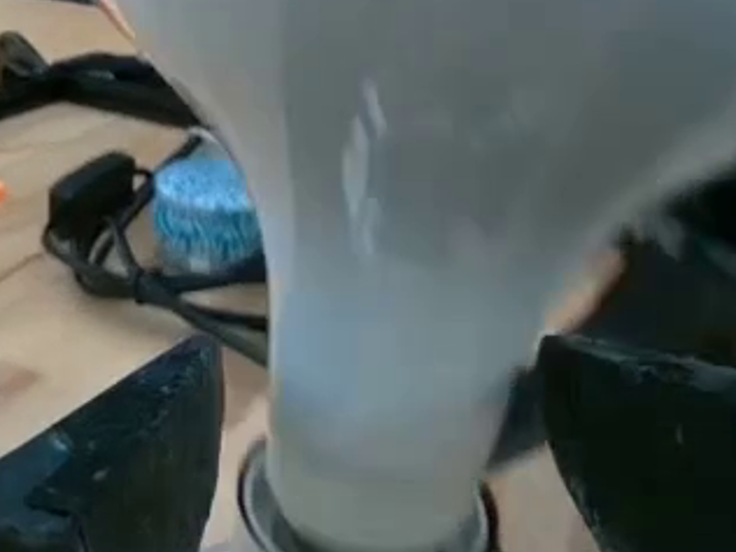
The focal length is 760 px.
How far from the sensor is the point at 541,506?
25.2 centimetres

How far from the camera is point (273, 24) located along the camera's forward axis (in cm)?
7.1

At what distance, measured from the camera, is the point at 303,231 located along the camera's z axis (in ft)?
0.30

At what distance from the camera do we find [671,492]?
0.257ft

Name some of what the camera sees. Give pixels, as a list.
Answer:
- thin black cord [101, 238]
- lightbulb [471, 157]

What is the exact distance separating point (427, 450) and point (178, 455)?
4.3 centimetres

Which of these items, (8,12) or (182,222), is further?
(8,12)

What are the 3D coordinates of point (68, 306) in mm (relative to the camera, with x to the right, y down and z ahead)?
(-124, 13, 303)

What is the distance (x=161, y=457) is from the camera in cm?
7.4

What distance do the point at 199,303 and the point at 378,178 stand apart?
234 millimetres

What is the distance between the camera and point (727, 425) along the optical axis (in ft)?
0.24

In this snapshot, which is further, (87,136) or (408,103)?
(87,136)

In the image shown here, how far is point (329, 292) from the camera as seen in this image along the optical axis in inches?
3.82

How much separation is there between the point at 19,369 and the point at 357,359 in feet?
0.67

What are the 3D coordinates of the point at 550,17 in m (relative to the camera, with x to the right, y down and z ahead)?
(0.016, -0.022, 0.066)

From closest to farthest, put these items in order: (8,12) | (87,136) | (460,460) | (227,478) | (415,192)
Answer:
(415,192), (460,460), (227,478), (87,136), (8,12)

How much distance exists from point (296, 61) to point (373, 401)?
0.167ft

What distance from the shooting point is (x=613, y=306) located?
0.551 ft
